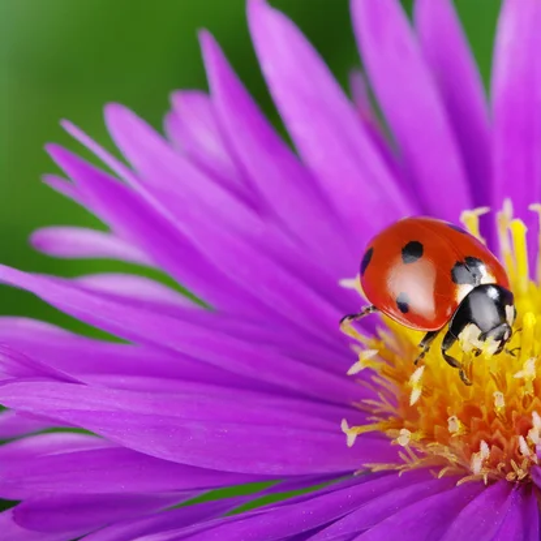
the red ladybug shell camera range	2 inches.
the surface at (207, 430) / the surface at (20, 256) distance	1 inch.
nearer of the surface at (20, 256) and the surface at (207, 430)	The surface at (207, 430).
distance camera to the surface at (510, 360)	2 inches.
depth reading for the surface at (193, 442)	2 inches.
